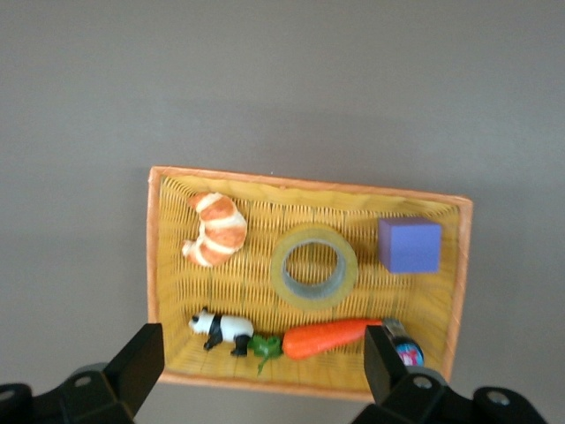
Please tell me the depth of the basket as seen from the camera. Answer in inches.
18.7 inches
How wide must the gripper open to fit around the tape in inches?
4.4 inches
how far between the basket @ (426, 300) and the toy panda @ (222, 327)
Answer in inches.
11.3 inches
